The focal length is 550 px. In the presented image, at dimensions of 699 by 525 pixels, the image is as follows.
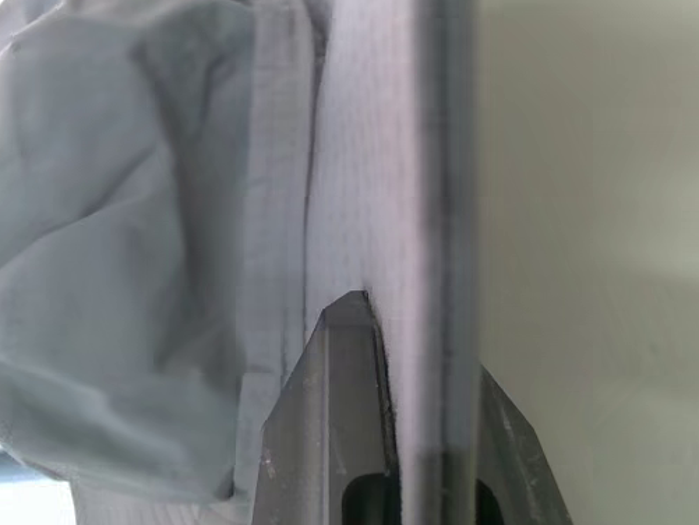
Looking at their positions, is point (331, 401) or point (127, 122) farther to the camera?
point (127, 122)

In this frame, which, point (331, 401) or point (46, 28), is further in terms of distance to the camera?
point (46, 28)

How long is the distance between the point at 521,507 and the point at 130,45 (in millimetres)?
130

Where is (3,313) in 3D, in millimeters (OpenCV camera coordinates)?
(-86, 13, 132)

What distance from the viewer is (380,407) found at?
0.224ft

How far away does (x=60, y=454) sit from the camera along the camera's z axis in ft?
0.477

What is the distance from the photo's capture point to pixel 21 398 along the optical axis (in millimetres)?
140

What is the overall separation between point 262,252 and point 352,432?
7.6 centimetres

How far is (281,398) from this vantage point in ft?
0.231

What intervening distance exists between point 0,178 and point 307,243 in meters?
0.077

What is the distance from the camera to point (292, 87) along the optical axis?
13.2 centimetres

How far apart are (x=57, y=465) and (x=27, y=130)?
0.298 feet

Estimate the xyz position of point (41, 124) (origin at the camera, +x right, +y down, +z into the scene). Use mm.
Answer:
(-76, -34, 132)

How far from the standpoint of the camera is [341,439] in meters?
0.065

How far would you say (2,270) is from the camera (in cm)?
13.3

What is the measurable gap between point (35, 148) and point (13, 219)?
0.019 m

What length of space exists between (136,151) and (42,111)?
0.025 m

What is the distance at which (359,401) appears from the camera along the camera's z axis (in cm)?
6.8

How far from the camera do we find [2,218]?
0.132 meters

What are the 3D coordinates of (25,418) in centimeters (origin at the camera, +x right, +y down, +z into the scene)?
(-8.7, 4.2, 14.2)
